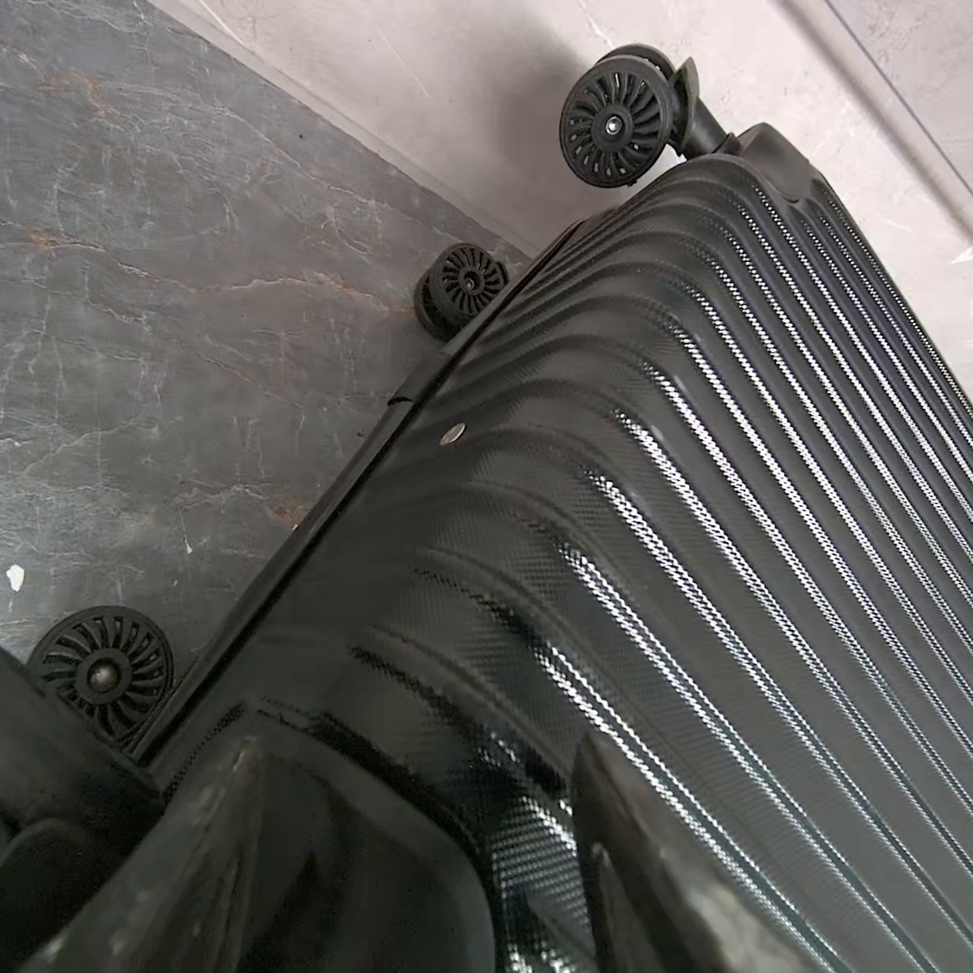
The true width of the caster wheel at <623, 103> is 54mm.
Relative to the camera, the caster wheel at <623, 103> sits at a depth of 265mm.
